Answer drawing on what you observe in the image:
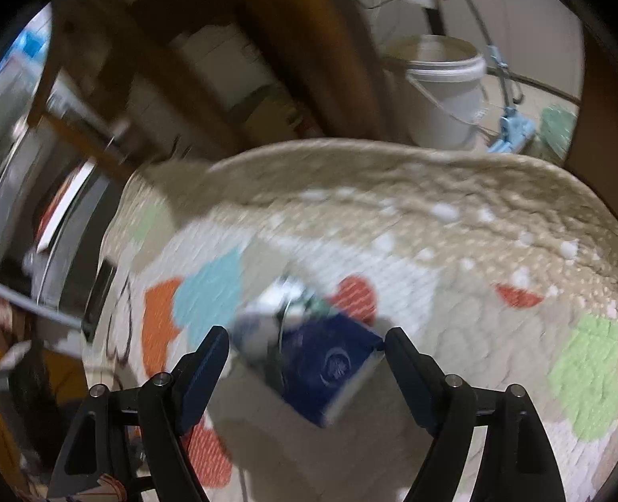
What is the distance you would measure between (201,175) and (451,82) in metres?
0.575

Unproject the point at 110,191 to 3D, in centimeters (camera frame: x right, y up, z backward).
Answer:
(-44.7, 14.2, -40.8)

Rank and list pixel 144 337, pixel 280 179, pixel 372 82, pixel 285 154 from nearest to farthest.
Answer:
pixel 372 82, pixel 285 154, pixel 280 179, pixel 144 337

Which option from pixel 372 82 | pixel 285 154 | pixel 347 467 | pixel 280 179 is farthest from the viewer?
pixel 280 179

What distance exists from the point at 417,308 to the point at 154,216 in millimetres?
385

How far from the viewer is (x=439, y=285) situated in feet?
0.424

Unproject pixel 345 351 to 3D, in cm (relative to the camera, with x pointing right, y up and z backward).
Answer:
(1.7, -4.6, -10.5)

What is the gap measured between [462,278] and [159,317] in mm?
270

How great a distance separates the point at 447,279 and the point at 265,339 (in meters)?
0.110

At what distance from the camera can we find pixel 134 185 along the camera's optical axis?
0.378m

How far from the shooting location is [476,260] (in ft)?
0.408

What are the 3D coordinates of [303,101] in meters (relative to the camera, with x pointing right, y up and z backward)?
(-0.003, 0.098, -0.139)

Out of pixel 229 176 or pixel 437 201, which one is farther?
pixel 229 176

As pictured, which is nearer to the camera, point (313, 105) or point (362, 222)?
point (313, 105)

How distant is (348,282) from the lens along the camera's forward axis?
0.152 metres

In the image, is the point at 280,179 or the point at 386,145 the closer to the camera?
the point at 386,145

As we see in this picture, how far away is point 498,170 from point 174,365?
27.7cm

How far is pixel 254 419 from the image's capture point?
0.420 feet

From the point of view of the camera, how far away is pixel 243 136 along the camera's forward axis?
0.547 ft

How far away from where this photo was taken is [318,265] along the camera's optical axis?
0.167 metres

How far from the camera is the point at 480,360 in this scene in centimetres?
9.8

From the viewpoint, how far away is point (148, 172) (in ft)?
0.986

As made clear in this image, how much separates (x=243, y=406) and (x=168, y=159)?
11.05 inches
